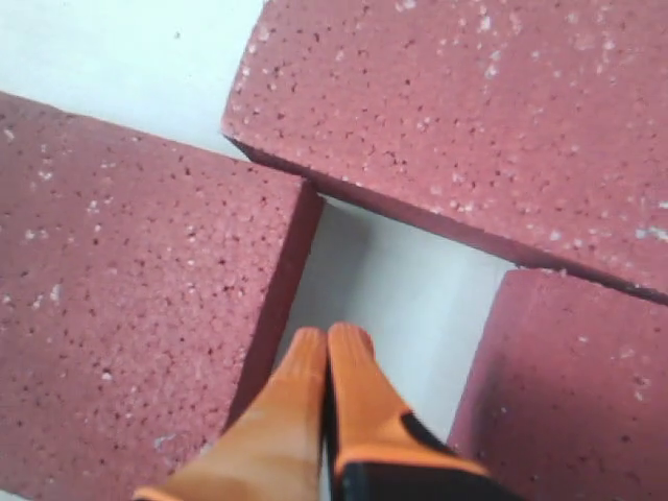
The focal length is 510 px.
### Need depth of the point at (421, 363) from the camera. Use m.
0.200 m.

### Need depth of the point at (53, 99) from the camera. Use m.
0.219 m.

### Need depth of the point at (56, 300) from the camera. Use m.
0.167 m.

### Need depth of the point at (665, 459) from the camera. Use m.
0.143 m.

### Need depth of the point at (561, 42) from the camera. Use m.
0.157 m.

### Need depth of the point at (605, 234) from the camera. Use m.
0.150 m.

